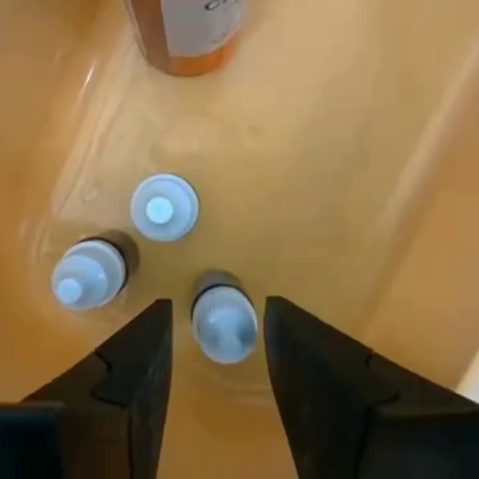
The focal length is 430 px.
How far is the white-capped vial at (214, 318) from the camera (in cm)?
10.8
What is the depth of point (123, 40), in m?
0.134
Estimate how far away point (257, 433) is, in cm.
13.7
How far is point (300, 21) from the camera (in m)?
0.135
